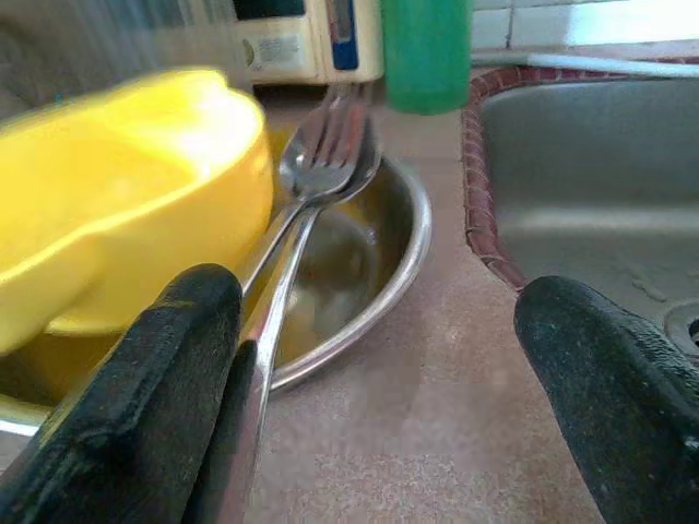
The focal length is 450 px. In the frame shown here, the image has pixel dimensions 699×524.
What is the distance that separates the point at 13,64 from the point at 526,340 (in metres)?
0.270

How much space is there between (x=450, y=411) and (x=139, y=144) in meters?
0.165

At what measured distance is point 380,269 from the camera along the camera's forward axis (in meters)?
0.162

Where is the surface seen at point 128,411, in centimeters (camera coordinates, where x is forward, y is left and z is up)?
(5.5, 2.9, -1.9)

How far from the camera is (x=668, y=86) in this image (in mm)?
357

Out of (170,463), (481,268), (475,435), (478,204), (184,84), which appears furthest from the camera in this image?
(478,204)

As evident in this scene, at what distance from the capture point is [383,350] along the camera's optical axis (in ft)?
0.461

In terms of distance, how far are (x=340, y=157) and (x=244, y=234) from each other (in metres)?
0.062

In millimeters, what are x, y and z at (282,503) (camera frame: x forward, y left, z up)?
(107, 17, -59)

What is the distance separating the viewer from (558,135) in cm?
39.2

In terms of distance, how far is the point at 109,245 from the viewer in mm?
108

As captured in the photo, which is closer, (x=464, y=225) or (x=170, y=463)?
(x=170, y=463)

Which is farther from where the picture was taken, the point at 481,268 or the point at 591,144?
the point at 591,144

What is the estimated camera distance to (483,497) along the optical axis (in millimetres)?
103

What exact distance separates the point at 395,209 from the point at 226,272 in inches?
3.42

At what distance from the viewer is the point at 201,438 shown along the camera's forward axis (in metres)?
0.074

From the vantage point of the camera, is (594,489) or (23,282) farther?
(23,282)

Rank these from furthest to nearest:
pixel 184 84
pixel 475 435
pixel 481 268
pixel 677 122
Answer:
pixel 677 122 > pixel 184 84 > pixel 481 268 > pixel 475 435

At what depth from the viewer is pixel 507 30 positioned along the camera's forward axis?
0.433 metres

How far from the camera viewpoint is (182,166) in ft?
0.601

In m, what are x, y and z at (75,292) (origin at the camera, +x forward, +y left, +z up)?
(0.108, 0.069, -0.007)

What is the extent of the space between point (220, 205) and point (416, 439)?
3.36 inches

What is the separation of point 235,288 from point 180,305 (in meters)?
0.017
